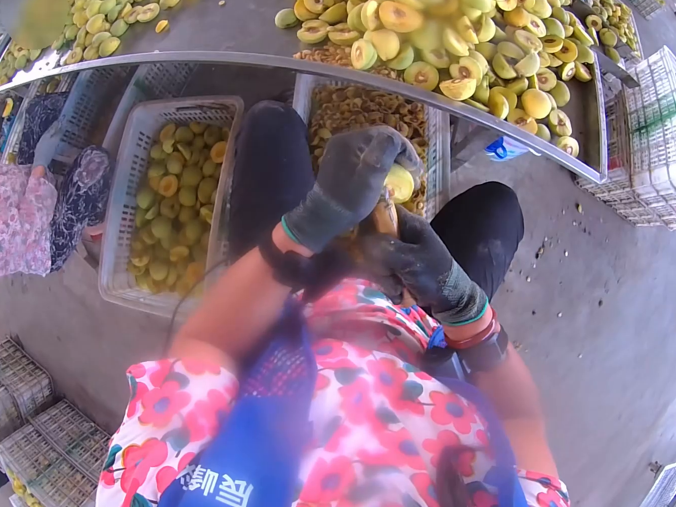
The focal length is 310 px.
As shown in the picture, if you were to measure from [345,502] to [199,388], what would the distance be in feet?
0.47

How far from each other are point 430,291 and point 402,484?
17.5 cm

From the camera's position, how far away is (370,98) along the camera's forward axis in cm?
77.6

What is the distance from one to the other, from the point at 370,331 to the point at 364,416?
4.63 inches

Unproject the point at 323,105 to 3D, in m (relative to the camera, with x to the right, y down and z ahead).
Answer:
(-0.045, -0.420, 0.806)

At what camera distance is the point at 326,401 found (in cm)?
21.9

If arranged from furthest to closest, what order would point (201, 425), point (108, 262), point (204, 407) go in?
1. point (108, 262)
2. point (204, 407)
3. point (201, 425)

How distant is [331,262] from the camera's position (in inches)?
12.70

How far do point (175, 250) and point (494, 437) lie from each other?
2.772ft

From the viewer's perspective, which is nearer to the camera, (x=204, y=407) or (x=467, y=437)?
(x=204, y=407)

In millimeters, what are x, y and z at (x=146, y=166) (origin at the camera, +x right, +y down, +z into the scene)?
(-602, -278, 808)

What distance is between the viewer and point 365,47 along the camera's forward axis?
434 millimetres

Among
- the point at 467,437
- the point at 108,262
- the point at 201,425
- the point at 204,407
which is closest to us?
the point at 201,425

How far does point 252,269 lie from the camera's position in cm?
30.1

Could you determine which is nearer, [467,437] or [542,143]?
[467,437]

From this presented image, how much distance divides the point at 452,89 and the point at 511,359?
0.41 meters

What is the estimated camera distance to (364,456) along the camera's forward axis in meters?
0.20

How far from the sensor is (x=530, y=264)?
0.92 m

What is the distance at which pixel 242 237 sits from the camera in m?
0.46

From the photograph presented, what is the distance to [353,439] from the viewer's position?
21.4cm

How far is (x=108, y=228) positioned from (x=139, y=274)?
0.623ft

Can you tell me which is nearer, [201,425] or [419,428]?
[201,425]

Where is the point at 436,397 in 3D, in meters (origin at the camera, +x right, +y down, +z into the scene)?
(0.092, 0.137, 0.262)
